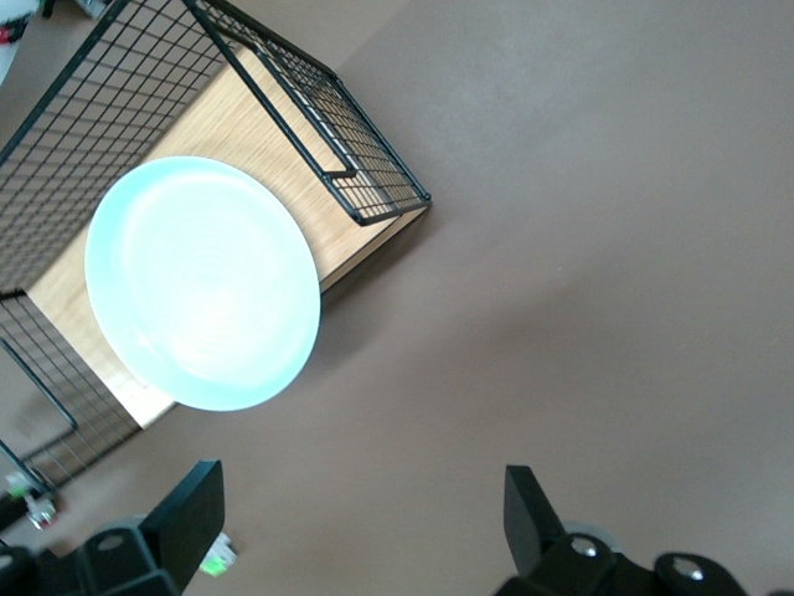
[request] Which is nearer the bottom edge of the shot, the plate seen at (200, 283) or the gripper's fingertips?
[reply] the gripper's fingertips
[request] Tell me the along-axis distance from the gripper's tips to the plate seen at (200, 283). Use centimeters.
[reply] 20.6
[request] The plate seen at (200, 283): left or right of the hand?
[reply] left
